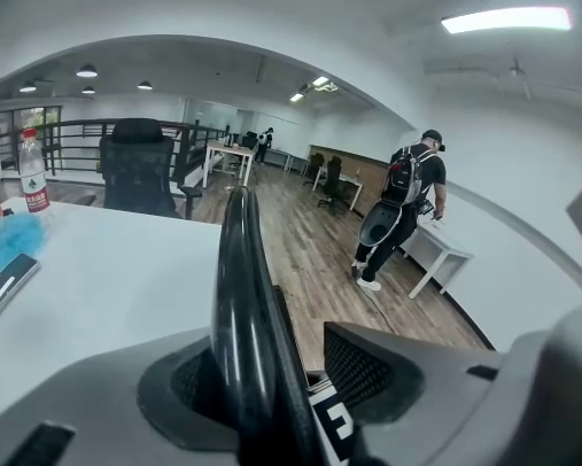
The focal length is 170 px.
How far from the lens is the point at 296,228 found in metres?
2.54

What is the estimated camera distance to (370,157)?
3933mm

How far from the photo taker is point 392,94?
2255 mm

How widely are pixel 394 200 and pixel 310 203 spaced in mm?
2547

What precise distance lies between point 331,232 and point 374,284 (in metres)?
1.20

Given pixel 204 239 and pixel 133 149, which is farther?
pixel 133 149

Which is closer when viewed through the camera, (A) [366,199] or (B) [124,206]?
(B) [124,206]

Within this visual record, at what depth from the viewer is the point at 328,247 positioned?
2.33 metres

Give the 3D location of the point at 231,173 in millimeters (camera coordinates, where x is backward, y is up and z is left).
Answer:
(-4288, 1570, 1553)

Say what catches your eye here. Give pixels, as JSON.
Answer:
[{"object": "backpack", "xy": [402, 177]}]

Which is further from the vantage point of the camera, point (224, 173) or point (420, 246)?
point (224, 173)

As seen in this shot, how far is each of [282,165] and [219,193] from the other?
3.71 metres

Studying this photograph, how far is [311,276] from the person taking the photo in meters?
1.68

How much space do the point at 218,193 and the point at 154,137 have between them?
6.215ft

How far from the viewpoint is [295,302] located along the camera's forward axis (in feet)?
4.31

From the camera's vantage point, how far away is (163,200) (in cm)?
109.5

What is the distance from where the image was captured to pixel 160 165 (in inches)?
40.82

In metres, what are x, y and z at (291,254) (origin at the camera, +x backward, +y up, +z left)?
(-1.897, -0.235, -0.001)
